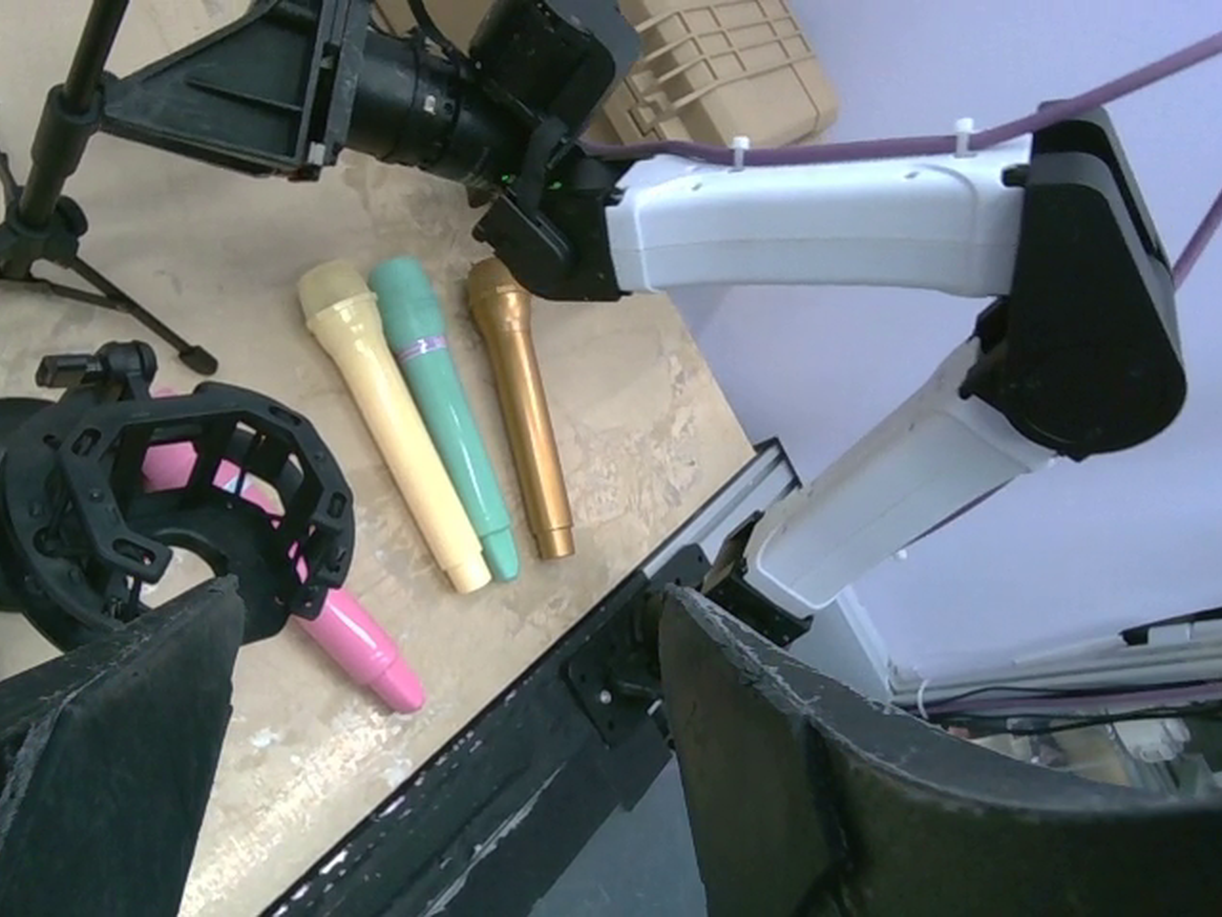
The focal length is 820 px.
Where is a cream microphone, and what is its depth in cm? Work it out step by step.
Position in the image: (333, 295)
Edges: (318, 268), (489, 580)
Size in pixels = √((489 − 318)² + (580 − 268)²) = 356 px
Real size ≈ 23.0 cm
Depth = focal length × real size ÷ size in pixels = 820 × 23.0 ÷ 356 = 53.0 cm
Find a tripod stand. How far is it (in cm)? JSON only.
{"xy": [35, 237], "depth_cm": 39.4}
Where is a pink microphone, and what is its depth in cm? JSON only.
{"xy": [344, 629], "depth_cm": 46.4}
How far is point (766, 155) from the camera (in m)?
0.377
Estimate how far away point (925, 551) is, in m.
0.801
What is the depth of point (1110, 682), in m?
0.696
